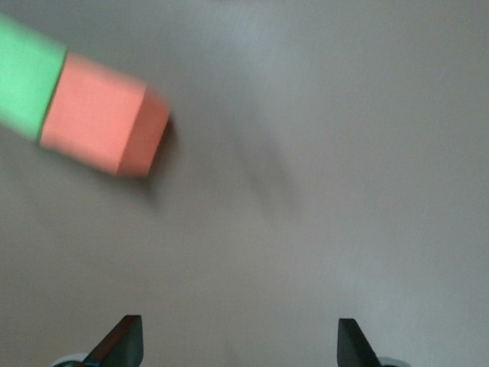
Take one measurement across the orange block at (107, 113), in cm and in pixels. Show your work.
Real size ≈ 8.4 cm
Opposite edges: (87, 163), (123, 75)
Size in the image = √((123 − 87)² + (163 − 75)²) = 95 px
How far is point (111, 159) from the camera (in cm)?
23.5
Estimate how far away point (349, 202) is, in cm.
28.3
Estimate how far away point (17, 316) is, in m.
0.314
